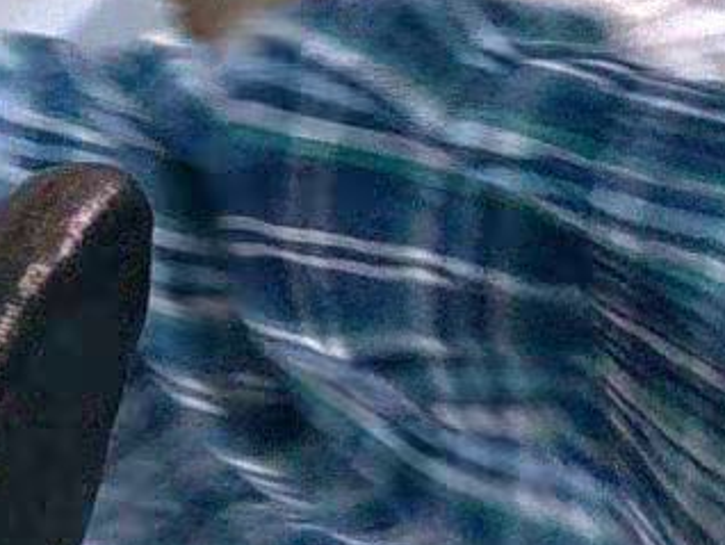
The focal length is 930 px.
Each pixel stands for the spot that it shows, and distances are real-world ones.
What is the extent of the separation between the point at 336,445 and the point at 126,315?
0.137 feet

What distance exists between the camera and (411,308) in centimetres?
10.8

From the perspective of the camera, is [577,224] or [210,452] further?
[210,452]

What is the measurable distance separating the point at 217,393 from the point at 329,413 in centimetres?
1.5

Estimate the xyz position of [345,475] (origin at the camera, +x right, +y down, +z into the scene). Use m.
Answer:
(-0.002, 0.026, 0.123)

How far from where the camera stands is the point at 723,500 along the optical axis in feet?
0.298

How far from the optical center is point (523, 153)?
9.5 cm

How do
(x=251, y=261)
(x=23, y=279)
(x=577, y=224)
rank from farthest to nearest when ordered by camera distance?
(x=251, y=261) → (x=577, y=224) → (x=23, y=279)

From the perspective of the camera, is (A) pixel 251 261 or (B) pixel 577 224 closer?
(B) pixel 577 224

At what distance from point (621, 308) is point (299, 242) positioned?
0.039 meters

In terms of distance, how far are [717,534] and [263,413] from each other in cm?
5.7

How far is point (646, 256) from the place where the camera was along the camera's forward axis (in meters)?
0.089

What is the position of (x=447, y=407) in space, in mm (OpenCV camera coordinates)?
(10, 16, 111)

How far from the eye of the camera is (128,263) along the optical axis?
8.8 centimetres

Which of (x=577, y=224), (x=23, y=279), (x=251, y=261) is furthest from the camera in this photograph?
(x=251, y=261)

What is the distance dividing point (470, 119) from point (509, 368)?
0.029 metres

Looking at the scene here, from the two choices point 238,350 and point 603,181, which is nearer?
point 603,181

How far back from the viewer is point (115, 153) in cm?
12.1

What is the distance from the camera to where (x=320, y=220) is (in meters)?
0.109

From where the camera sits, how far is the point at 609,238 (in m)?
0.092

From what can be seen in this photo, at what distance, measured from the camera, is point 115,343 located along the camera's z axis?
8.7cm

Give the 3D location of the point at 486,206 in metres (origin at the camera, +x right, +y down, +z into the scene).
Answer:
(0.013, -0.007, 0.099)

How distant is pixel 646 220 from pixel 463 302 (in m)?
0.024
